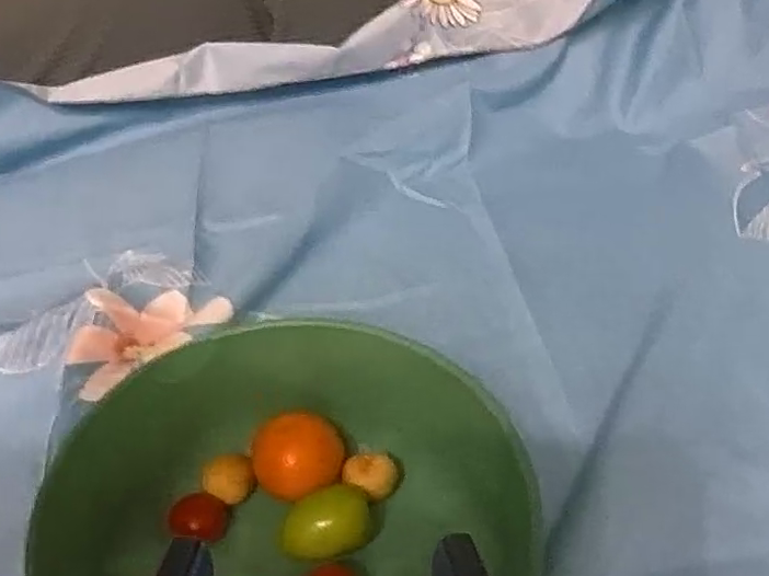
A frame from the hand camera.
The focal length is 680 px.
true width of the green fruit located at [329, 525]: 0.043 m.
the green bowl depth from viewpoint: 0.296 m.
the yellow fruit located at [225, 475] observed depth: 0.329 m.
